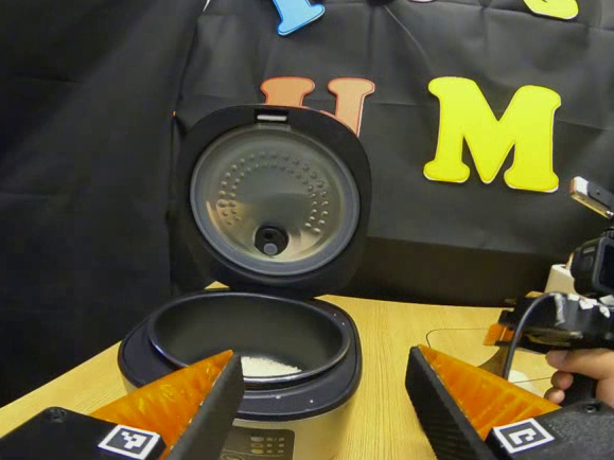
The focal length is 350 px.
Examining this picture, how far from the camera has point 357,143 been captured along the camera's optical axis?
11.98 inches

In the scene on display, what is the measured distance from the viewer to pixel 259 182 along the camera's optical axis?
0.347 metres

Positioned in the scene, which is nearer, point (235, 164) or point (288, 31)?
point (235, 164)

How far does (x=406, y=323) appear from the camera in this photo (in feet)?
2.134

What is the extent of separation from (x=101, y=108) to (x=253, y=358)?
79.8cm

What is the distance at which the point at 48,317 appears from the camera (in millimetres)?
702

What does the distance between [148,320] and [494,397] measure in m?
0.269

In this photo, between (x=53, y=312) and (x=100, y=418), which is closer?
(x=100, y=418)

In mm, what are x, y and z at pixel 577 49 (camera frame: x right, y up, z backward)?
(669, 505, -512)

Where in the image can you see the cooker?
(255, 370)

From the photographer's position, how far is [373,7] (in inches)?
28.18

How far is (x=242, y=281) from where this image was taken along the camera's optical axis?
0.376 meters

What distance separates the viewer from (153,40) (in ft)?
2.480

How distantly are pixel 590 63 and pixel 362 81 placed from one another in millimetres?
617

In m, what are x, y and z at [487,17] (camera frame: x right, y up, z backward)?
(0.451, 0.609, -0.598)

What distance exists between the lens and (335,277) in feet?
1.233

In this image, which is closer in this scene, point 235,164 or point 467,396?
point 467,396

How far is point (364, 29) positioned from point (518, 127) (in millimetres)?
493
